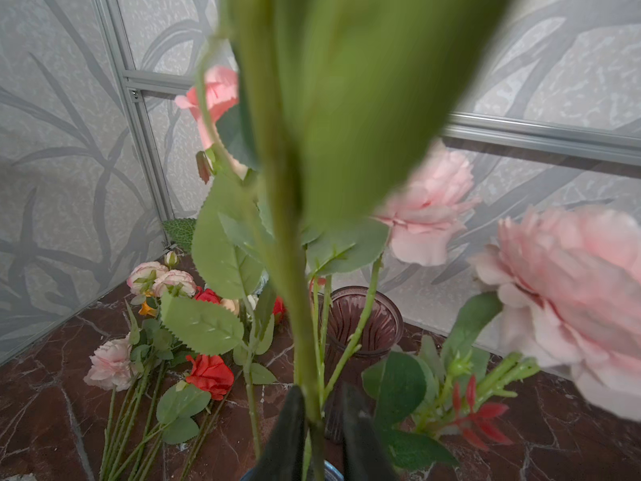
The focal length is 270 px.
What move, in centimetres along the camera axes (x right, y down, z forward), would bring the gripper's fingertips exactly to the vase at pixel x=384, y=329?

(8.0, 4.9, 23.5)

